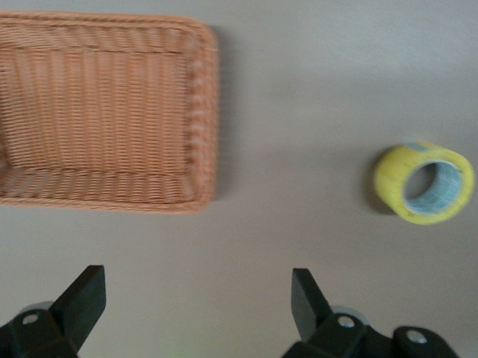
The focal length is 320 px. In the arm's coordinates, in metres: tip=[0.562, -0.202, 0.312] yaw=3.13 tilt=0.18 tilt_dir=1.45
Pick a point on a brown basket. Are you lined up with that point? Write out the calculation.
Brown basket: at (84, 110)
Spot straight below the gripper: (214, 161)
Error right in the image ~ -0.186 m
Error up in the image ~ 0.063 m
Image right, in the arm's axes = (cos(yaw), sin(yaw)) = (cos(3.13), sin(3.13)) = (-1.000, 0.012)
Image up, in the arm's axes = (-sin(yaw), cos(yaw)) = (-0.012, -1.000)
Move = error right * image right + error up * image up = -0.186 * (-1.000, 0.012) + 0.063 * (-0.012, -1.000) = (0.185, -0.065) m
Target = tip + move = (0.562, -0.202) + (0.185, -0.065) = (0.747, -0.267) m
Length of the move = sqrt(0.185**2 + (-0.065)**2) = 0.196 m
Lined up (within 0.02 m)? 0.196 >= 0.02, so no
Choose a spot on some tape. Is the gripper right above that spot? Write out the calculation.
Tape: at (450, 190)
Spot straight below the gripper: (214, 161)
Error right in the image ~ 0.333 m
Error up in the image ~ -0.055 m
Image right, in the arm's axes = (cos(yaw), sin(yaw)) = (cos(3.13), sin(3.13)) = (-1.000, 0.012)
Image up, in the arm's axes = (-sin(yaw), cos(yaw)) = (-0.012, -1.000)
Move = error right * image right + error up * image up = 0.333 * (-1.000, 0.012) + (-0.055) * (-0.012, -1.000) = (-0.332, 0.059) m
Target = tip + move = (0.562, -0.202) + (-0.332, 0.059) = (0.230, -0.143) m
Length of the move = sqrt((-0.332)**2 + 0.059**2) = 0.337 m
Lined up (within 0.02 m)? 0.337 >= 0.02, so no
